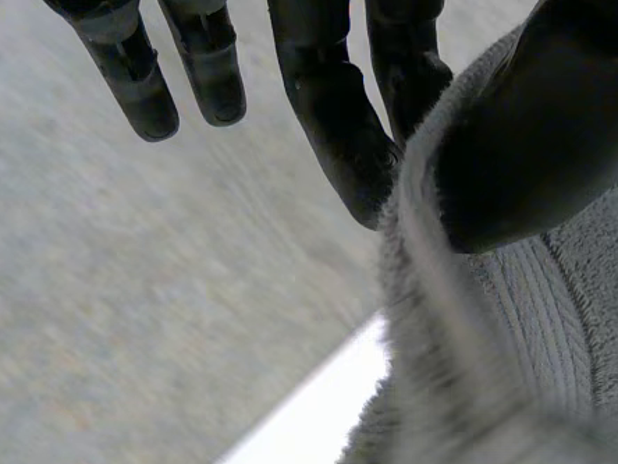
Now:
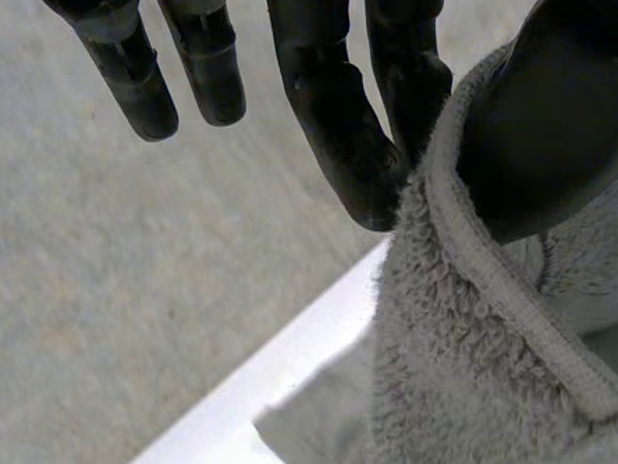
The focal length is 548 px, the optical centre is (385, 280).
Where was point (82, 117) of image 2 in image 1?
[93, 194]
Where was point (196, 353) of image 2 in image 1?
[203, 424]
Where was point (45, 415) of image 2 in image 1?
out of view
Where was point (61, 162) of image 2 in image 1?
[72, 238]
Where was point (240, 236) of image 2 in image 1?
[246, 304]
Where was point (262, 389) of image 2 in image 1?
[272, 462]
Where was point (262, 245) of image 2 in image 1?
[268, 313]
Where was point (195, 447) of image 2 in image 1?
out of view
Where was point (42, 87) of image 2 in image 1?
[55, 166]
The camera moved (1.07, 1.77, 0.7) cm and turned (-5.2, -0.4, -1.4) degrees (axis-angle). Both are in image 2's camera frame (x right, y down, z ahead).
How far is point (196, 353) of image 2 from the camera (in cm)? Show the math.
Match in image 1: (203, 424)
Lens distortion: small
Corrected for the turn = (203, 424) rotated by (5.2, 0.4, 1.4) degrees = (208, 367)
Shift in y = 367 - 353 = 14 px
Pixels from centre = 367 - 280 = 87 px
Depth = (focal length * move down - pixels from centre * move ahead) / shift = (548 * 1.77 - 87 * 0.7) / 14 = (969.96 - 60.9) / 14 = 909.06 / 14 = 64.9 cm
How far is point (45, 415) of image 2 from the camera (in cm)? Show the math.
Match in image 1: out of view, so can't triangulate
Estimated depth ≈ 57.2 cm
